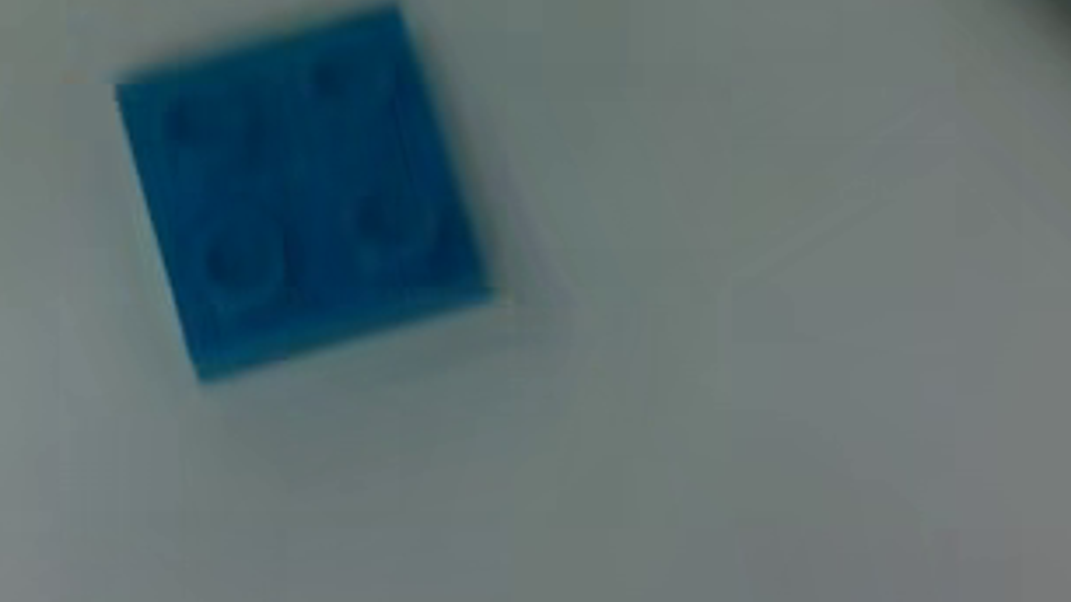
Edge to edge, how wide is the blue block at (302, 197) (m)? Approx. 0.031 m.
